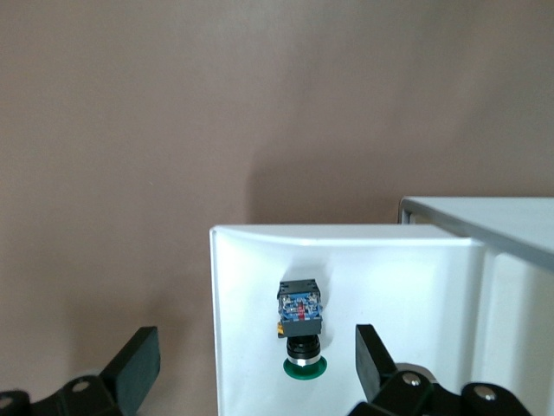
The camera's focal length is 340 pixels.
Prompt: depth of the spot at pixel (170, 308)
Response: 38.9 centimetres.

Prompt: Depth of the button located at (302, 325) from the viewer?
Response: 28.0 centimetres.

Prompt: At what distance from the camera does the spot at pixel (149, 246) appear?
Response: 37.4 centimetres.

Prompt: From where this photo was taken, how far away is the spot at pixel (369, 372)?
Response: 12.4 centimetres.

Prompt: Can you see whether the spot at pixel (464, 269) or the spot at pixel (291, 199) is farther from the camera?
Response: The spot at pixel (291, 199).

